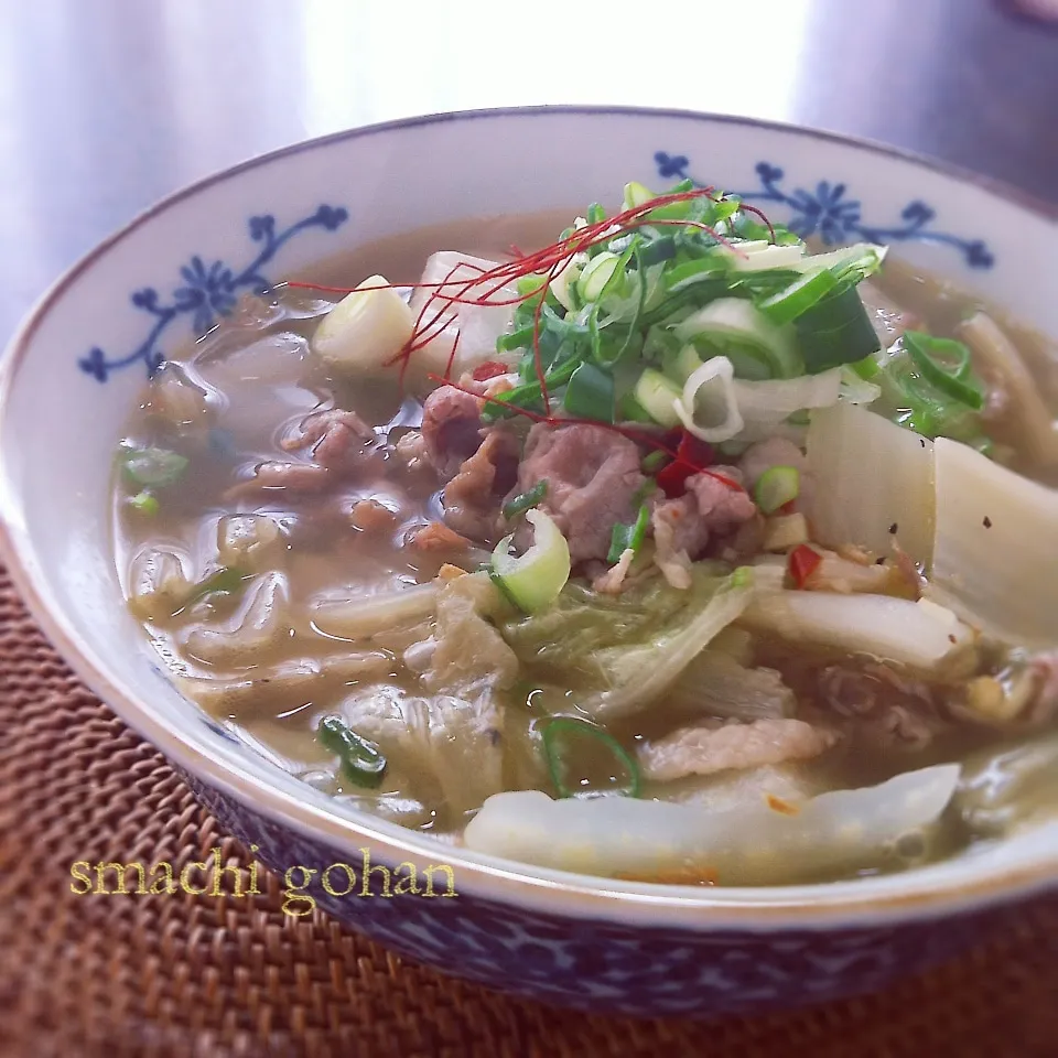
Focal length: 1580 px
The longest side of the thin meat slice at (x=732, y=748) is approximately 1 inch.
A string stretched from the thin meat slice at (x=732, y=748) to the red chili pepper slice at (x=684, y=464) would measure 2 inches.
